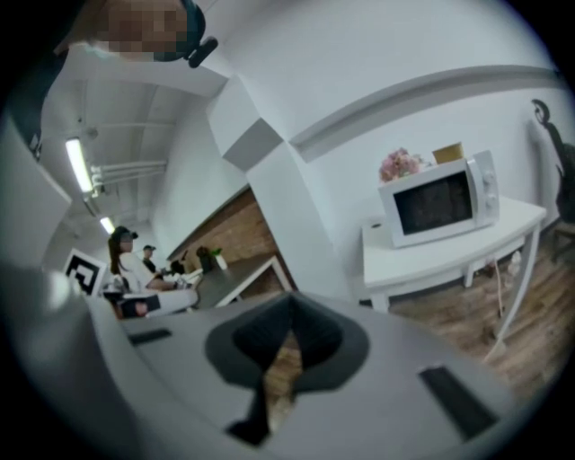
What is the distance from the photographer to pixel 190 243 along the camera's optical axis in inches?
89.72

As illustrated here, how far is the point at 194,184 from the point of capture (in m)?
1.44

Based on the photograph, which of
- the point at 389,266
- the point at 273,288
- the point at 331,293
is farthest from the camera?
the point at 273,288

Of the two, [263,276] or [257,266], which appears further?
[263,276]

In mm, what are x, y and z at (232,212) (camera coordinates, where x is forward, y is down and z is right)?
(1444, -136, -679)

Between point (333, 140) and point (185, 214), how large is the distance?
2194mm

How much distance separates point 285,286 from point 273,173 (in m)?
1.08

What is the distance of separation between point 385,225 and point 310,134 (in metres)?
0.75

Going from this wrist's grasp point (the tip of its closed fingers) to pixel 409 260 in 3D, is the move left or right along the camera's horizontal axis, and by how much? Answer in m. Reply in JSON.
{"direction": "right", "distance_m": 0.393}

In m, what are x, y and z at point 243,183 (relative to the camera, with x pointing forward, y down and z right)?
(1.089, -0.349, -0.421)

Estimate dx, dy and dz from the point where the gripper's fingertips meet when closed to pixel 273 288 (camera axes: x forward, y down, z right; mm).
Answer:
(1407, 720, -217)

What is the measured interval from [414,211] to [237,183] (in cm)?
121.5

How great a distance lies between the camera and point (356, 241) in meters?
0.93

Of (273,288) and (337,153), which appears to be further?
(273,288)

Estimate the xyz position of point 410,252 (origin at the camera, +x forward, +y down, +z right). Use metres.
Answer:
(0.384, 0.102, 0.420)

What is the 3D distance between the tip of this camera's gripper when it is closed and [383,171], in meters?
0.55

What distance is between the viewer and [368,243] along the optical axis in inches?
23.96

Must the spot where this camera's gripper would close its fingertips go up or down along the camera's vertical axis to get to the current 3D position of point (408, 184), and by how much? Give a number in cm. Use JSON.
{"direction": "up", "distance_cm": 18.3}

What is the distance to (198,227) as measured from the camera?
1719 millimetres

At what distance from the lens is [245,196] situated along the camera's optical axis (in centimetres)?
128.3

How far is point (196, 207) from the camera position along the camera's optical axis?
5.104ft

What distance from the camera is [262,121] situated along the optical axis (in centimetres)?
64.8

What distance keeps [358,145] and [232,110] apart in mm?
862

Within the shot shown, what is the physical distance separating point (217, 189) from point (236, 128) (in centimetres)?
72.2

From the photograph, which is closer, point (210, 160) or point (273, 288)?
point (210, 160)

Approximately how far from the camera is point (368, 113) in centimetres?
64.2

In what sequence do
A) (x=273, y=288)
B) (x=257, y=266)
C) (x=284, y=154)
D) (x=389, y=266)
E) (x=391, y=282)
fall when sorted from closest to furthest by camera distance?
(x=391, y=282), (x=389, y=266), (x=284, y=154), (x=257, y=266), (x=273, y=288)
